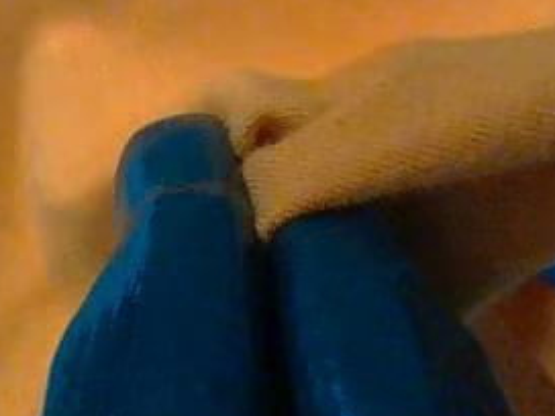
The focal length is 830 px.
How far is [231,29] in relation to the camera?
12.3cm

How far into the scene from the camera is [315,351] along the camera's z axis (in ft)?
0.21

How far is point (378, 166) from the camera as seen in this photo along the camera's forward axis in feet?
0.24

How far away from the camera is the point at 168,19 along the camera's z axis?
0.400 feet

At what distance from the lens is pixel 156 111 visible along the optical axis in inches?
4.59

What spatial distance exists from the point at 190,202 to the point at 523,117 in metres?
0.03

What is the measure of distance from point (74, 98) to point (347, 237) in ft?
0.20

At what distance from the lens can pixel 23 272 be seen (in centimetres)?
10.8

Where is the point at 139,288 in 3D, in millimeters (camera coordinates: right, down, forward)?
(-11, 6, 64)

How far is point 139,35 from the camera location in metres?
0.12

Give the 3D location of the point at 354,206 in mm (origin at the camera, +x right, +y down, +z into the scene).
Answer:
(6, 0, 73)

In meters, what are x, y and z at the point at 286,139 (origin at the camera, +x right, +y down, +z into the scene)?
(0.001, -0.007, 0.079)

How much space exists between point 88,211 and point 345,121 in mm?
40

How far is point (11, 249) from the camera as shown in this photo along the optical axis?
0.361ft

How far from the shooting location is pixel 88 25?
121 millimetres
